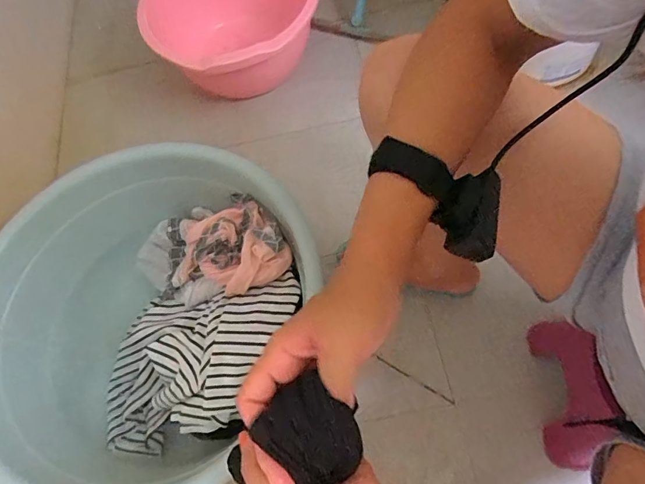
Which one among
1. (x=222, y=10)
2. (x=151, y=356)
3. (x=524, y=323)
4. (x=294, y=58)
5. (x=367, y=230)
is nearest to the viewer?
(x=367, y=230)

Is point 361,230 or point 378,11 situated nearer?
point 361,230

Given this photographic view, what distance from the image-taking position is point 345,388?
28.5cm

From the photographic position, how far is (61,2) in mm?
1240

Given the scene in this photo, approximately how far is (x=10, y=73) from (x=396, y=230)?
3.498 feet

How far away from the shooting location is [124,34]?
3.739ft

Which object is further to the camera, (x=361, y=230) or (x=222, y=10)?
(x=222, y=10)

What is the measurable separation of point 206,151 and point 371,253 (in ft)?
1.593

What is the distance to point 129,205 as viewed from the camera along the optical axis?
80.6 centimetres

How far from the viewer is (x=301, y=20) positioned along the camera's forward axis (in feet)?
2.841

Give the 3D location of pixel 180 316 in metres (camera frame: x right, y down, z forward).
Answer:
(-0.232, 0.121, 0.737)

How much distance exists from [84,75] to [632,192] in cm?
117.7

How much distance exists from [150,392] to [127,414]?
0.167 feet

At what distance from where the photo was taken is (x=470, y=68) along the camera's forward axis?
0.354 m

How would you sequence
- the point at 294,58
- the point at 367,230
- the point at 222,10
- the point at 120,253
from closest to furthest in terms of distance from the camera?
the point at 367,230 < the point at 120,253 < the point at 294,58 < the point at 222,10

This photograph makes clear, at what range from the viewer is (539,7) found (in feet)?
0.965

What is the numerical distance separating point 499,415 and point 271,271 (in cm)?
43.2

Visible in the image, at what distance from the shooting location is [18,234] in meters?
0.701

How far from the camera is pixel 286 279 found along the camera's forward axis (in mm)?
685

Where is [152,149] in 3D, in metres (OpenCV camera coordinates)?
(-0.276, -0.151, 0.737)

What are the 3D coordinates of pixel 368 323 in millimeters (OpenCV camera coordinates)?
(30, 53, 298)

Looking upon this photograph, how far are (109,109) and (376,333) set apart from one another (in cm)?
114.9

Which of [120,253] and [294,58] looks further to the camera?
[294,58]
